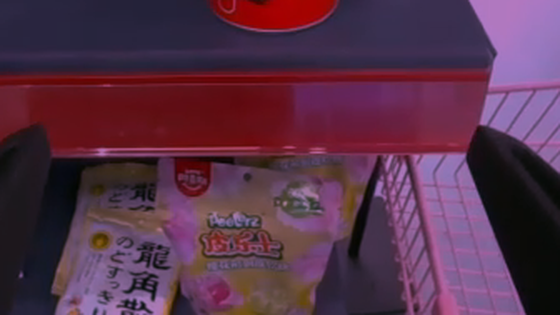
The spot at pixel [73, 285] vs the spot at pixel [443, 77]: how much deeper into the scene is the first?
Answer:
33.8 centimetres
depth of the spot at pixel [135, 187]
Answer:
69.3 centimetres
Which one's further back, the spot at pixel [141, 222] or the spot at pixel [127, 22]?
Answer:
the spot at pixel [141, 222]
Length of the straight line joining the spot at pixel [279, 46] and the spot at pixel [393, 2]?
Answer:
7.1 centimetres
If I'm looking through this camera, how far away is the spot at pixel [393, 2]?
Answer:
28.4 centimetres
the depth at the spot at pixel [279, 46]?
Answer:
25.2 centimetres
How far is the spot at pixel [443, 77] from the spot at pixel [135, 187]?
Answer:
51.2 centimetres
